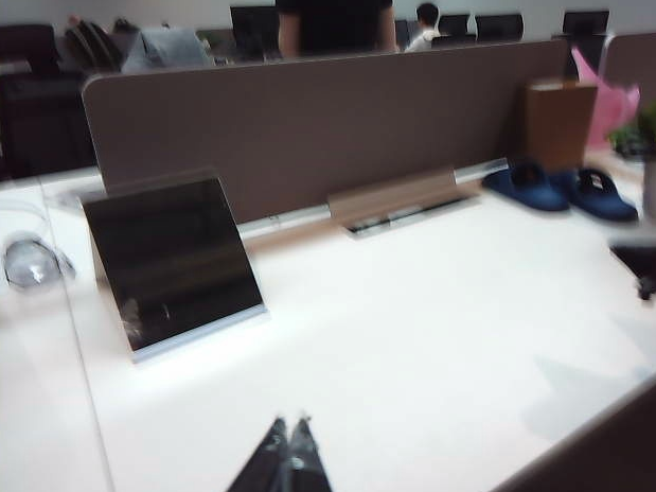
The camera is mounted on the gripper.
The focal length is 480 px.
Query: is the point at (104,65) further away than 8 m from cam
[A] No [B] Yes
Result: A
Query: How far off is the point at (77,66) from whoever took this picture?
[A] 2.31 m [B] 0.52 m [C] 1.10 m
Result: A
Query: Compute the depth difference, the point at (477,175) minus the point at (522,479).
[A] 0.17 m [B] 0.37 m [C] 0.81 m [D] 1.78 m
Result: C
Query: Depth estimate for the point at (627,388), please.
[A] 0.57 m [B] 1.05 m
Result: A
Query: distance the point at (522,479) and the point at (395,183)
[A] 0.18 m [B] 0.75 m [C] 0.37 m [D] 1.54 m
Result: B
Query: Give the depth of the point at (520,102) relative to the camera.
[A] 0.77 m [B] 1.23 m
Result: B
